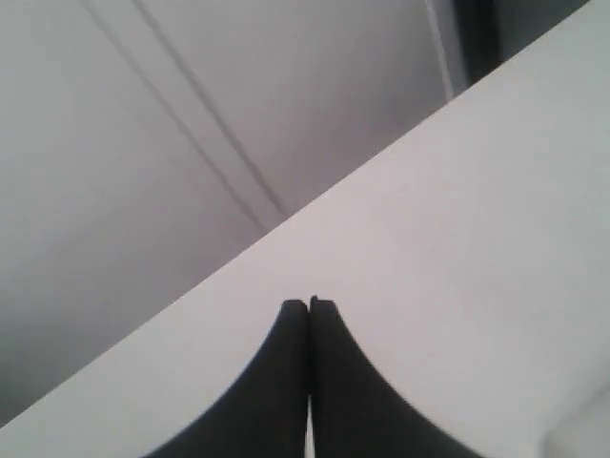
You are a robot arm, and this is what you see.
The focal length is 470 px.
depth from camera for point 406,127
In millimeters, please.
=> ~1153 mm
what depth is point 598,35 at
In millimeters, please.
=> ~590 mm
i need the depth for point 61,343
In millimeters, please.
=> ~946 mm
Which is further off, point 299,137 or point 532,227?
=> Point 299,137
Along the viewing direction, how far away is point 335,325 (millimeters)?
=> ~101 mm
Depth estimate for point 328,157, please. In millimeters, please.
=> ~1078 mm
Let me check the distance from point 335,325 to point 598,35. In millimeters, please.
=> ~653 mm
